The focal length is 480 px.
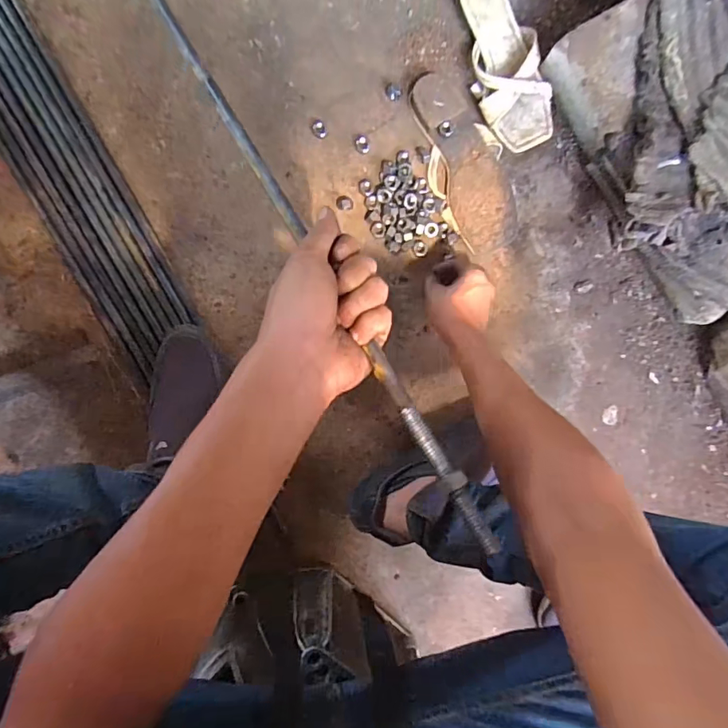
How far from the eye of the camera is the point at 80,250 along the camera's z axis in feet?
1.962

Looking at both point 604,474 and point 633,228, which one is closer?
point 604,474

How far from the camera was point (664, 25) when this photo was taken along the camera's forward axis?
60.0cm

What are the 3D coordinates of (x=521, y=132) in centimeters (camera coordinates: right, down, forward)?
(21.5, -31.6, 65.5)

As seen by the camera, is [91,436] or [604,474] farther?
[91,436]

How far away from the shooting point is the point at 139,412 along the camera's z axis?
0.618 m

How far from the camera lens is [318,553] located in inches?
24.88

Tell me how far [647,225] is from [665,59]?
0.692 ft

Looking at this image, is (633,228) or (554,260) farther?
(554,260)

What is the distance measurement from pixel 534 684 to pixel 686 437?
1.648ft

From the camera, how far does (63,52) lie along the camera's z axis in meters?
0.601

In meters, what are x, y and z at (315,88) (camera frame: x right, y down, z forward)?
(-0.065, -0.369, 0.643)

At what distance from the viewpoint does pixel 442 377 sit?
26.05 inches

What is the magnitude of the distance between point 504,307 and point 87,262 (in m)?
0.547

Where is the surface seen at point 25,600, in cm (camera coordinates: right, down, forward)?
(-23.5, 16.5, 33.3)

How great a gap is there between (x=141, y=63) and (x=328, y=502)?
2.032ft

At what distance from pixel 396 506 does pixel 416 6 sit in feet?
2.175

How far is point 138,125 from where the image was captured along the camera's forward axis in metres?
0.614

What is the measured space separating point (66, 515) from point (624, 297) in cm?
71.6

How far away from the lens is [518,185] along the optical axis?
67.5 cm

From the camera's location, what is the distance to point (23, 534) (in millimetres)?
357
